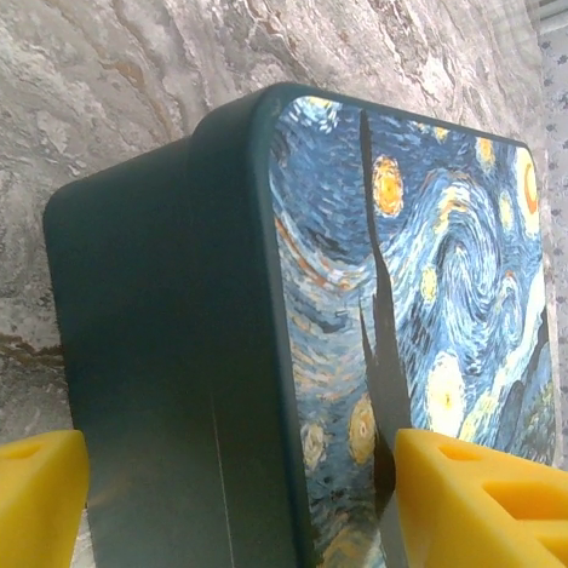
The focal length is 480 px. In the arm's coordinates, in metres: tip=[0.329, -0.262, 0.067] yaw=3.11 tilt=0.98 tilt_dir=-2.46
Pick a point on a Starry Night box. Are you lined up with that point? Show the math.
Starry Night box: at (164, 327)
Going straight down, the gripper lands at: (231, 453)
Offset right in the image ≈ -0.014 m
Offset up in the image ≈ 0.025 m
Image right, in the arm's axes = (cos(yaw), sin(yaw)) = (cos(3.11), sin(3.11)) = (-1.000, 0.032)
Image up, in the arm's axes = (-sin(yaw), cos(yaw)) = (-0.032, -1.000)
Move = offset right · image right + offset up · image up = -0.014 · (-1.000, 0.032) + 0.025 · (-0.032, -1.000) = (0.013, -0.025) m
New position = tip + move = (0.329, -0.262) + (0.013, -0.025) = (0.342, -0.287) m
Distance to move = √(0.013² + (-0.025)²) = 0.028 m
Lined up (within 0.02 m)? 0.028 ≥ 0.02, so no
